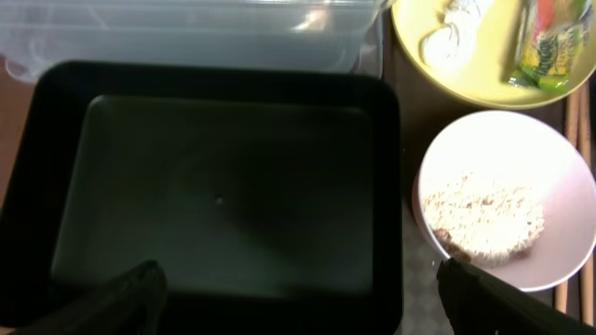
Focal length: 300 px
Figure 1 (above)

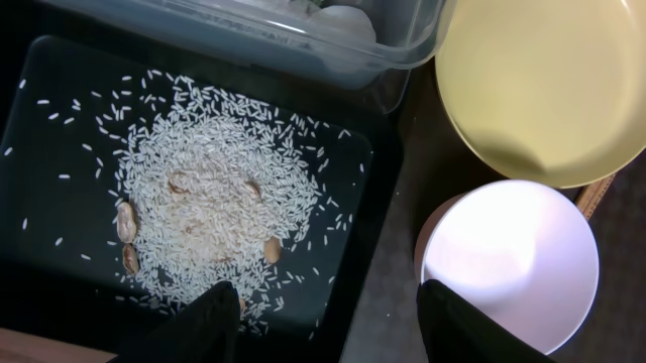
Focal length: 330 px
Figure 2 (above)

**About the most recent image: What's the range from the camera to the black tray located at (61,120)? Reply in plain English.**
Its depth is about 8.7 in.

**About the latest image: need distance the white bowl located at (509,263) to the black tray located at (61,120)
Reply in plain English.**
Close to 13.4 in.

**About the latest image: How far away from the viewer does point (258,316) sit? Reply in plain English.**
Its depth is about 9.4 in.

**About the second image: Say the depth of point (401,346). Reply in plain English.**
9.8 in from the camera.

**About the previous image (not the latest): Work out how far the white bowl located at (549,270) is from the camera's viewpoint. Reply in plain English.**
Estimated at 7.9 in.

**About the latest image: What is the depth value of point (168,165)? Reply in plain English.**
The camera is 9.0 in from point (168,165).

